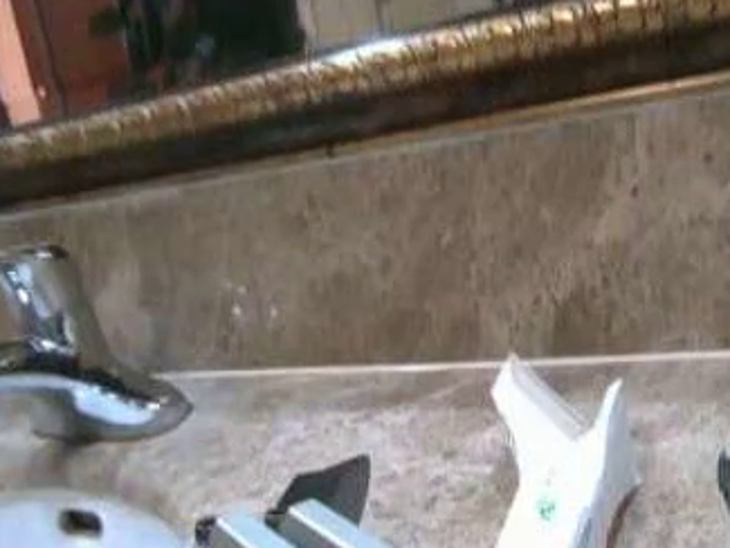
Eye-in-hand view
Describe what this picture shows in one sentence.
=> A gripper reaches over a mottled beige-brown bathroom counter with a shiny metal faucet and part of a sink on the left, a white forked object near the gripper, and a gold-framed mirror above.
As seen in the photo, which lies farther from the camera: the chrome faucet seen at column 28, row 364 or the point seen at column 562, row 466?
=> the chrome faucet
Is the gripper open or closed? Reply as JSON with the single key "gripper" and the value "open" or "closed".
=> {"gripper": "open"}
